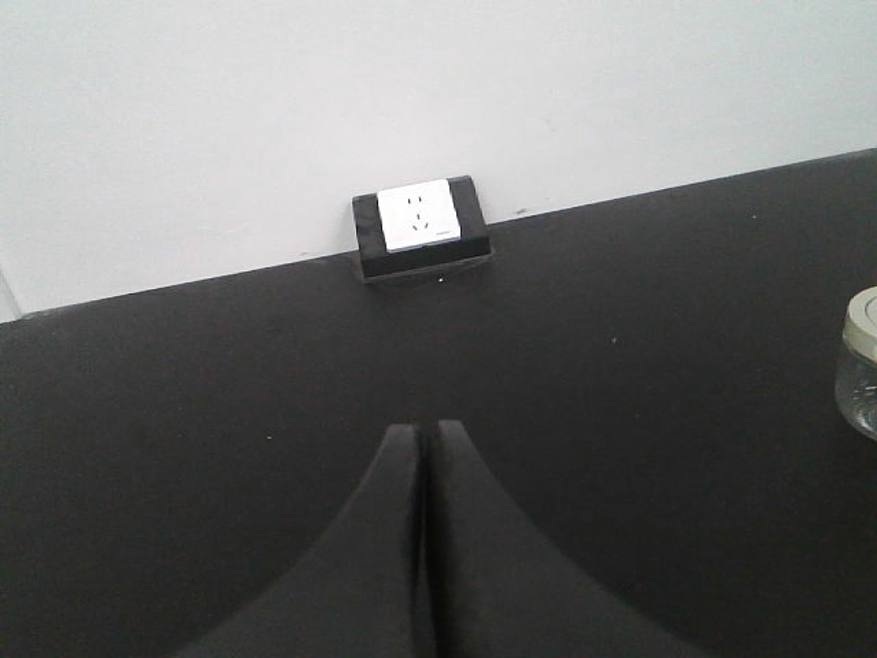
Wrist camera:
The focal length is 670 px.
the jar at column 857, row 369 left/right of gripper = right
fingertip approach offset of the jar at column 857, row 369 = 254 millimeters
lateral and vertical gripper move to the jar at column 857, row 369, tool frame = 263 millimeters to the right, 117 millimeters down
